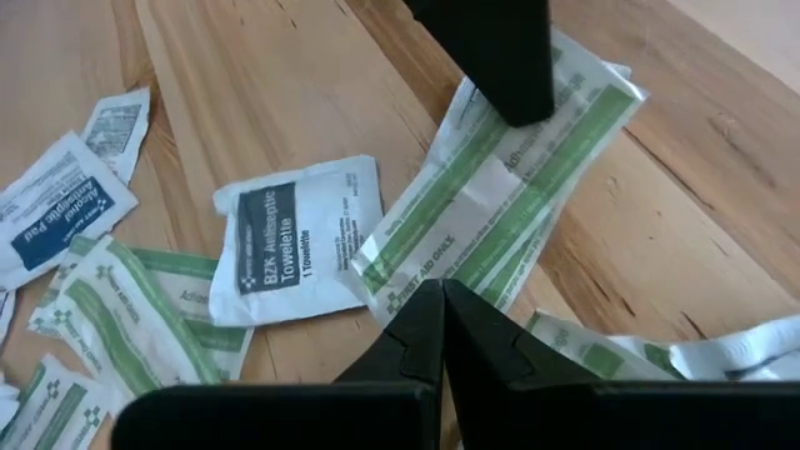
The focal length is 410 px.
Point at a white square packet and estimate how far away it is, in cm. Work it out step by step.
Pixel: (304, 213)
Endpoints: (221, 254), (371, 231)
Size in the image = √((371 - 221)² + (254 - 231)²) = 152 px
Physical size ≈ 4.9 cm
Distance = focal length × physical size / size in the image = 410 × 4.9 / 152 = 13.2 cm
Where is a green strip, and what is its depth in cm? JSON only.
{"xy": [613, 101], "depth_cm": 10.3}
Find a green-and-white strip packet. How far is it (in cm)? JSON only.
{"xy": [59, 418], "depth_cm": 12.2}
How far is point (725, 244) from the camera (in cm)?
10.2
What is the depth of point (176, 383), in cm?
11.6
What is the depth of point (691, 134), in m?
0.114
